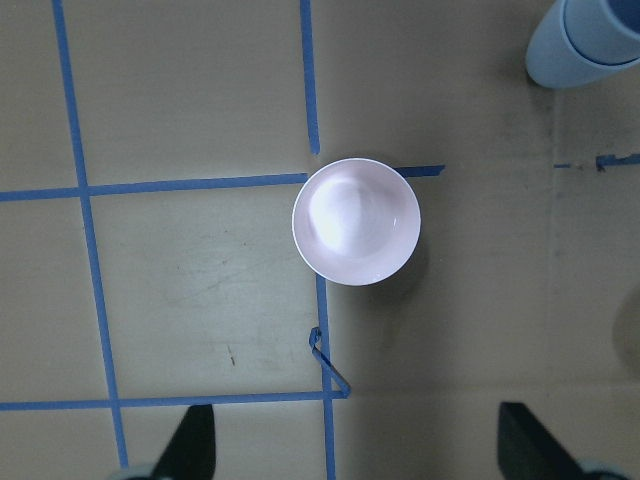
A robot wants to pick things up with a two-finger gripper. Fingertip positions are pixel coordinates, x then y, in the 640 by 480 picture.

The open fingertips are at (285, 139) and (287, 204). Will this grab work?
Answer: No

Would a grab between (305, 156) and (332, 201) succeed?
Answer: Yes

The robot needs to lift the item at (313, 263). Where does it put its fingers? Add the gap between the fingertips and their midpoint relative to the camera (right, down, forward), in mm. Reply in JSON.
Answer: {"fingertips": [[368, 217], [426, 227]], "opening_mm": 57, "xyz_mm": [72, -16, 453]}

